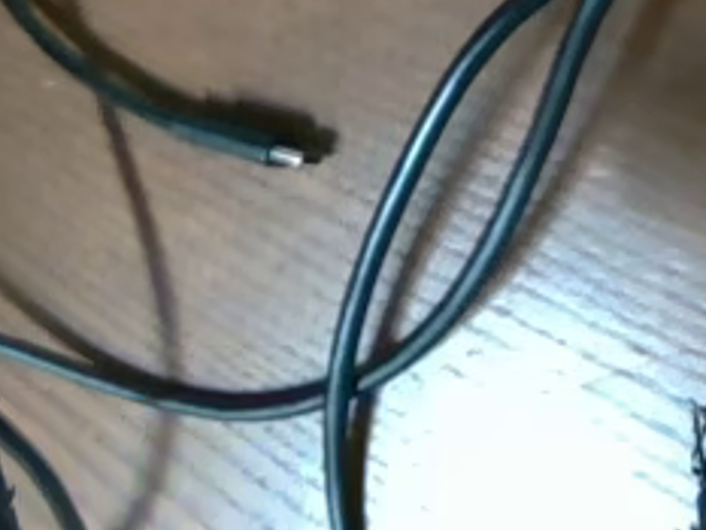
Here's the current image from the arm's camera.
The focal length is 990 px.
In this picture, how far from the camera is the surface at column 171, row 349?

210mm

In this picture, how far from the camera is the surface at column 219, row 464?

208mm

In this picture, how far from the camera is the surface at column 616, row 513?

171mm

In this picture, how far from the camera is the surface at column 143, row 74?

204mm

In this picture, how far from the camera is the surface at column 668, row 316?

162mm

In this picture, how far from the camera is the surface at column 410, row 498?

189mm

Depth estimate for the surface at column 459, row 174, please.

175mm

I need the actual distance from the surface at column 668, row 316 to the surface at column 143, row 74, not the on-screen one.

115mm

